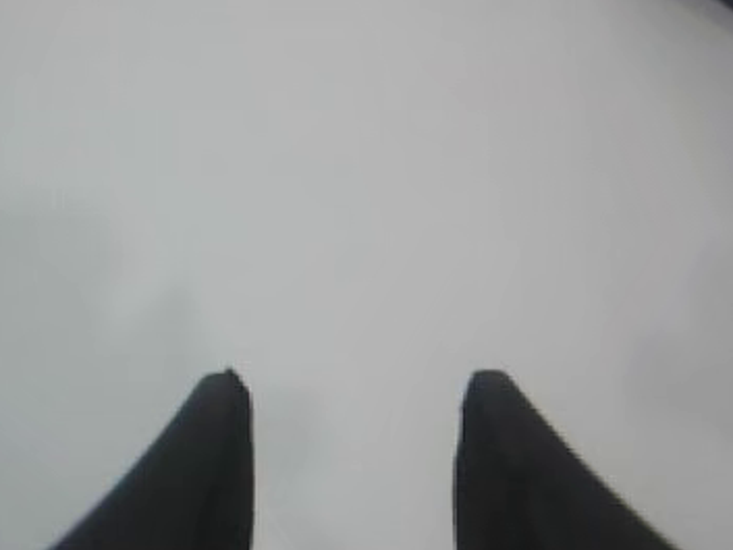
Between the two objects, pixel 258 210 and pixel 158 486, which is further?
pixel 258 210

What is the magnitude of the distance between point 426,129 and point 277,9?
0.11 m

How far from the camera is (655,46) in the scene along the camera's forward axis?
48.7 cm

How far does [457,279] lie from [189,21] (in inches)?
7.80

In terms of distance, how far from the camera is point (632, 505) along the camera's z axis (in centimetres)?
36.8

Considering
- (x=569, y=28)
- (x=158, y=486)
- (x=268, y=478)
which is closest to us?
(x=158, y=486)

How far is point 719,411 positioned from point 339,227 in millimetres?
163

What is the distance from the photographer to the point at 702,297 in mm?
412

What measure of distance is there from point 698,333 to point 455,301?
9.3 cm

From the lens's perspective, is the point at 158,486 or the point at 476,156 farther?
the point at 476,156

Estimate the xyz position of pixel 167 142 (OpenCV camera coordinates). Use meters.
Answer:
(-0.091, -0.060, 0.460)

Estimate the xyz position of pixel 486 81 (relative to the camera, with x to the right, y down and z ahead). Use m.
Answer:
(0.057, -0.091, 0.476)

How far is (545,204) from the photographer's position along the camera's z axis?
43.7cm

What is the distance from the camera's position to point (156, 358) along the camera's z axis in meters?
0.40

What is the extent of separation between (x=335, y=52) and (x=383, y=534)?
234 millimetres

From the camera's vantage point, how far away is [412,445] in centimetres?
38.0

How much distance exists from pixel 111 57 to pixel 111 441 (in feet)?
0.66

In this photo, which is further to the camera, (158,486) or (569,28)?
(569,28)

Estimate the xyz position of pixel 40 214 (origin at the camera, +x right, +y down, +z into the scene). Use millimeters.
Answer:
(-141, -26, 439)

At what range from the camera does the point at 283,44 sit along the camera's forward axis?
1.615 feet

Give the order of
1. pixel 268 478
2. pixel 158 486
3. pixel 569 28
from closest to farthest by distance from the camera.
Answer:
pixel 158 486 < pixel 268 478 < pixel 569 28

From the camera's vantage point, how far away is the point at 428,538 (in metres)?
0.36

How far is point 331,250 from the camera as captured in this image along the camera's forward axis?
16.80 inches
